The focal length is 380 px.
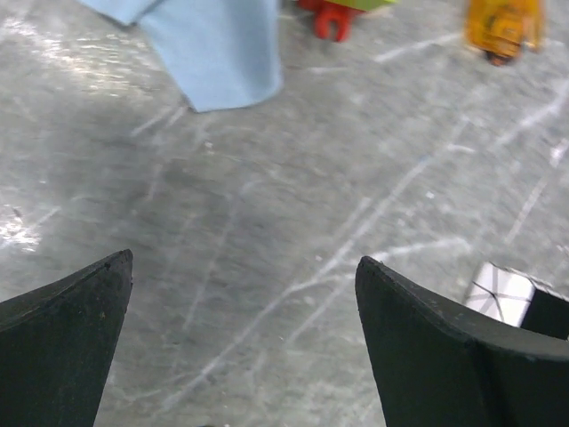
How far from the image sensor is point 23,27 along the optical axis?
15.7 centimetres

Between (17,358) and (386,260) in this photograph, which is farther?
(386,260)

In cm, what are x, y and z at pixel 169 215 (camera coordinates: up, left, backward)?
(-0.1, 6.2, -20.2)

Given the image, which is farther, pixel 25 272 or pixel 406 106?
pixel 406 106

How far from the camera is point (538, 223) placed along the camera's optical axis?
1.114ft

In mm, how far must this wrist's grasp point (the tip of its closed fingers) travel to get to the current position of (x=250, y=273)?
84

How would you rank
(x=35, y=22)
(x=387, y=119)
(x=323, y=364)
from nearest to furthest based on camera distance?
(x=35, y=22), (x=387, y=119), (x=323, y=364)

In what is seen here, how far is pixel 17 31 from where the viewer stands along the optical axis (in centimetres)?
15.6

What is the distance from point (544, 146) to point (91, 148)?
0.334m

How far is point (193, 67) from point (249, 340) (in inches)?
6.43

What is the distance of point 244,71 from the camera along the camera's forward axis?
0.646 feet

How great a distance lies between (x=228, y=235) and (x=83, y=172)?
8.3 centimetres

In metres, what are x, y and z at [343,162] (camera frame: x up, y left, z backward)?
(0.032, -0.036, -0.242)

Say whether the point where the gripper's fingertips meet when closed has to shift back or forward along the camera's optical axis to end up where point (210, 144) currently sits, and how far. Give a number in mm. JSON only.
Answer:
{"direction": "forward", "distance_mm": 55}

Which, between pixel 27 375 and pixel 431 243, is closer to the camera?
pixel 27 375

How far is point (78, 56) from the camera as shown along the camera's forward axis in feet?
0.551

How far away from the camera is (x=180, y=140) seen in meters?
0.196

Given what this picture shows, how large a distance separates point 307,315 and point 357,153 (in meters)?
0.110

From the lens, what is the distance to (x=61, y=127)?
17.1 cm

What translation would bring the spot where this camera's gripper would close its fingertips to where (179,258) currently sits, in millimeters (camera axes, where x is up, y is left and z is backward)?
(-7, 42, -61)

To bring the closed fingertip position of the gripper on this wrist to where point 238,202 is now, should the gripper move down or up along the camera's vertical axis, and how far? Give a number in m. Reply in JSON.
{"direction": "up", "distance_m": 0.025}

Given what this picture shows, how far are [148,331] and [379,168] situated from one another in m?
0.173

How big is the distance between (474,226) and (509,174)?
0.163 feet

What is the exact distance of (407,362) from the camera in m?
0.100

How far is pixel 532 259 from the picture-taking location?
13.67 inches

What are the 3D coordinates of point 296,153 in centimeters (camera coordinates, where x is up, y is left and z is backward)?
(3.5, -0.7, -22.6)

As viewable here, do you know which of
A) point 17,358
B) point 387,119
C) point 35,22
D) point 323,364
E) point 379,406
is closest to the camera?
point 17,358
